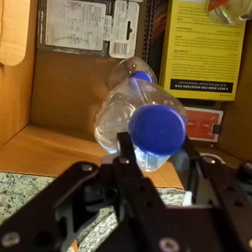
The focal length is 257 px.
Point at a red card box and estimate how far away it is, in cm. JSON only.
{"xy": [203, 124], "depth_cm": 51.9}
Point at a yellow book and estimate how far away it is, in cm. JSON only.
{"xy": [202, 63], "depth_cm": 47.3}
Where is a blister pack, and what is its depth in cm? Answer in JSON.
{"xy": [76, 26], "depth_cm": 45.8}
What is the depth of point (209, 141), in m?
0.528
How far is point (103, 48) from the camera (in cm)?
46.9
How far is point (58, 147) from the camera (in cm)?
36.8
